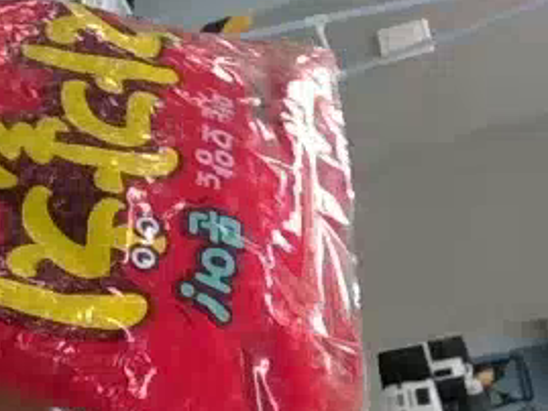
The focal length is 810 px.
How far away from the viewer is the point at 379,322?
2224 millimetres

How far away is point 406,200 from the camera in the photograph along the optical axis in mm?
1893

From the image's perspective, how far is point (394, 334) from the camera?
7.413ft

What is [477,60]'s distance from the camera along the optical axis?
1.788 meters

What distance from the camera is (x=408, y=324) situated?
7.305 ft

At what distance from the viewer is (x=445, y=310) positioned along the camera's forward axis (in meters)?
2.177

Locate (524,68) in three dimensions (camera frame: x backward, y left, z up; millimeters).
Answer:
(-1751, -503, 277)

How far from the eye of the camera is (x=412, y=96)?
1801 mm

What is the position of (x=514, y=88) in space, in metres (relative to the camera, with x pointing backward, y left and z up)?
(-1.742, -0.482, 0.235)

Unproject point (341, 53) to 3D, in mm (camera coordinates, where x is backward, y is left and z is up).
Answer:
(-1828, -141, 330)

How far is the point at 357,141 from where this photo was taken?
1.816m

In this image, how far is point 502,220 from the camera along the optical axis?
1932 millimetres
